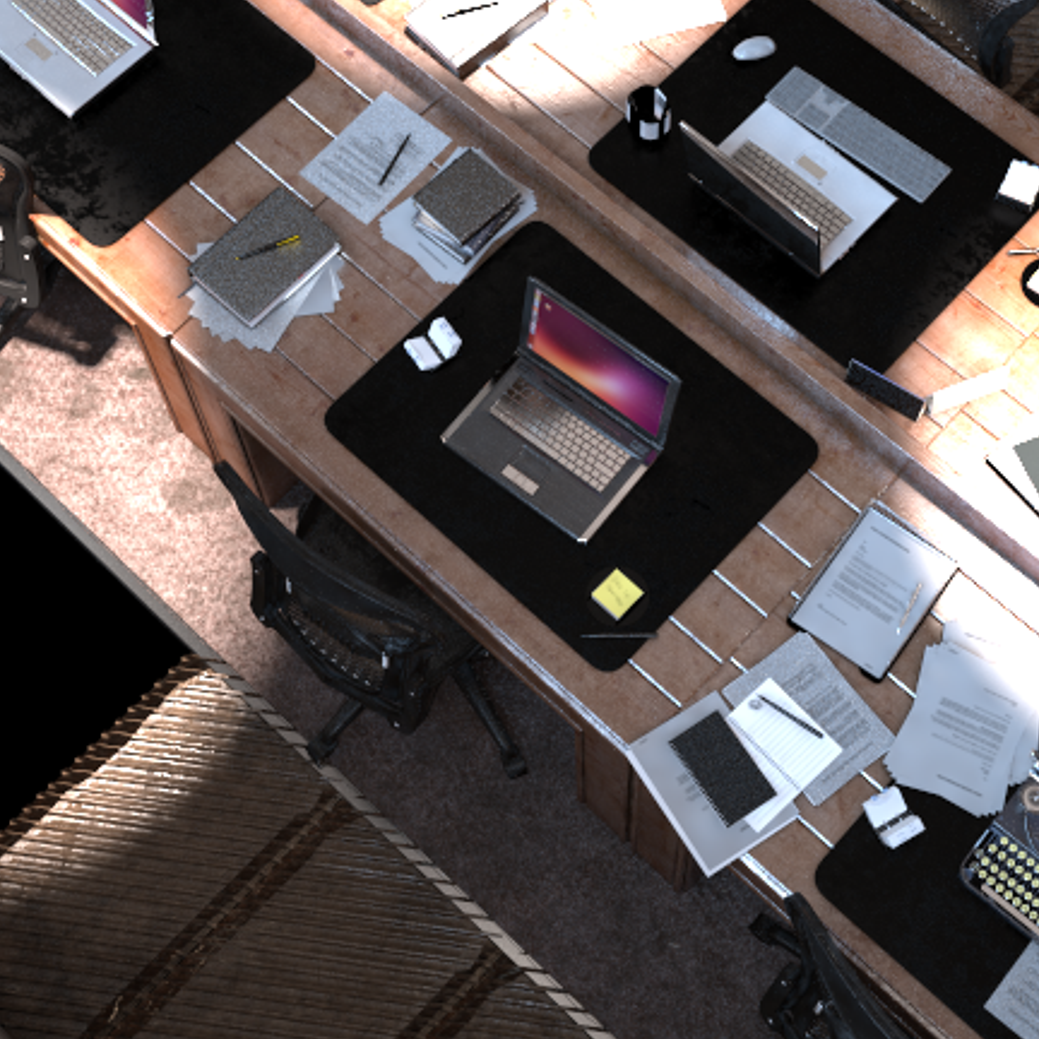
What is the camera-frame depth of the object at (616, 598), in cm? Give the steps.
Opposite edges: (632, 578), (601, 611)
Real span across the view ≈ 9.3 cm
Span in pixels = √((632 - 601)² + (611 - 578)²) = 45 px
Focal length ≈ 2130 px
Distance = focal length × real span / span in pixels = 2130 × 9.3 / 45 = 440.2 cm
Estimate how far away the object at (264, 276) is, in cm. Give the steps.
Opposite edges: (304, 201), (211, 330)
Real span across the view ≈ 35.0 cm
Span in pixels = √((304 - 211)² + (330 - 201)²) = 159 px
Distance = focal length × real span / span in pixels = 2130 × 35.0 / 159 = 468.9 cm
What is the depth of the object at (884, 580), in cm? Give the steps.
Opposite edges: (915, 533), (833, 650)
Real span across the view ≈ 29.0 cm
Span in pixels = √((915 - 833)² + (650 - 533)²) = 143 px
Distance = focal length × real span / span in pixels = 2130 × 29.0 / 143 = 432.0 cm
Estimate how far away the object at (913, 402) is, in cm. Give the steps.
Opposite edges: (846, 381), (1002, 386)
Real span across the view ≈ 33.3 cm
Span in pixels = √((1002 - 846)² + (386 - 381)²) = 156 px
Distance = focal length × real span / span in pixels = 2130 × 33.3 / 156 = 454.7 cm
